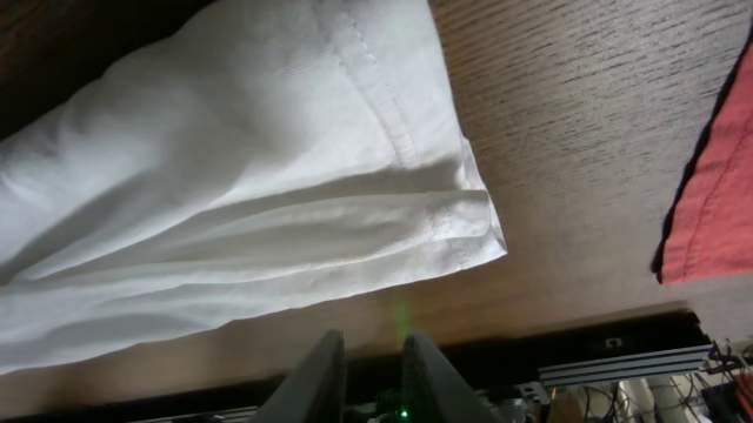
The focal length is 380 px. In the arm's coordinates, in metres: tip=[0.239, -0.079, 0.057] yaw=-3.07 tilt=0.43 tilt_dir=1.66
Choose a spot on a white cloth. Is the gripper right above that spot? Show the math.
White cloth: pixel (244, 183)
Going straight down, the gripper lands at: (372, 175)
Offset right in the picture ≈ -0.043 m
Offset up in the picture ≈ 0.003 m
Picture right, in the arm's axes = (cos(yaw), sin(yaw)) = (cos(-3.07), sin(-3.07)) = (-0.997, -0.072)
Picture up, in the arm's axes = (-sin(yaw), cos(yaw)) = (0.072, -0.997)
Move = offset right · picture right + offset up · picture up = -0.043 · (-0.997, -0.072) + 0.003 · (0.072, -0.997) = (0.043, 0.000) m
New position = tip + move = (0.239, -0.079) + (0.043, 0.000) = (0.282, -0.079) m
Distance to move = √(0.043² + 0.000²) = 0.043 m
Lined up (within 0.02 m)? 0.043 ≥ 0.02, so no
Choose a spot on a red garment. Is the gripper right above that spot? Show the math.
Red garment: pixel (710, 242)
Going straight down, the gripper lands at: (372, 175)
Offset right in the picture ≈ 0.152 m
Offset up in the picture ≈ -0.043 m
Picture right, in the arm's axes = (cos(yaw), sin(yaw)) = (cos(-3.07), sin(-3.07)) = (-0.997, -0.072)
Picture up, in the arm's axes = (-sin(yaw), cos(yaw)) = (0.072, -0.997)
Move = offset right · picture right + offset up · picture up = 0.152 · (-0.997, -0.072) + (-0.043) · (0.072, -0.997) = (-0.155, 0.032) m
New position = tip + move = (0.239, -0.079) + (-0.155, 0.032) = (0.084, -0.047) m
Distance to move = √((-0.155)² + 0.032²) = 0.158 m
Lined up (within 0.02 m)? 0.158 ≥ 0.02, so no
